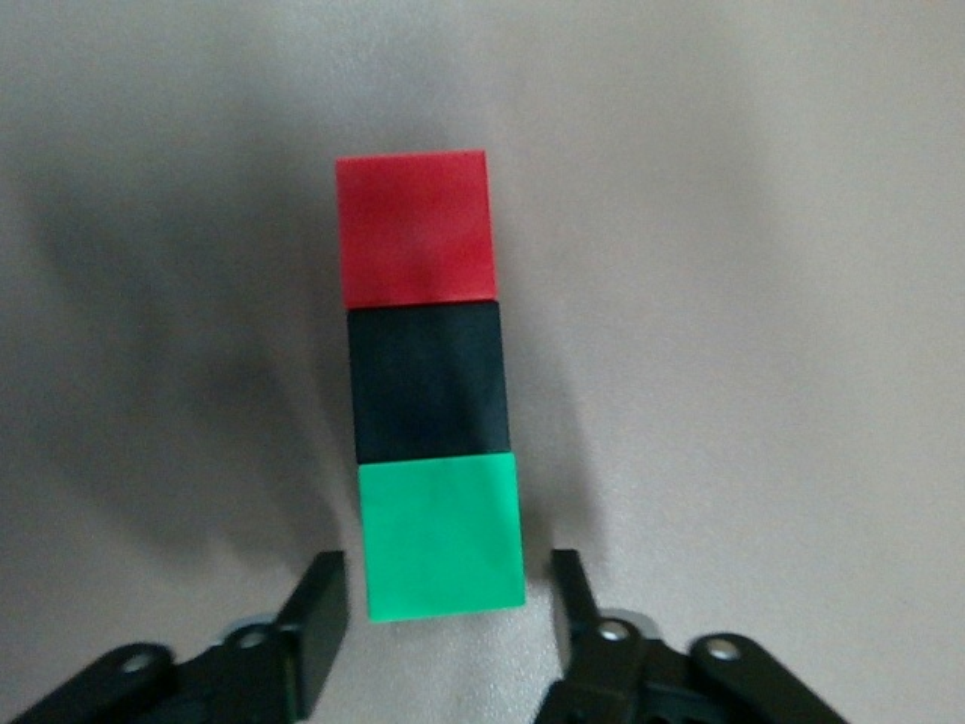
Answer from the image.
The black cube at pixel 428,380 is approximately 0.033 m in width.
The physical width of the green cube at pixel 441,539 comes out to 0.033 m.
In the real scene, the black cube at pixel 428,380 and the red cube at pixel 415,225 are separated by 0.033 m, point to point.
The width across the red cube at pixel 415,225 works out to 0.032 m.
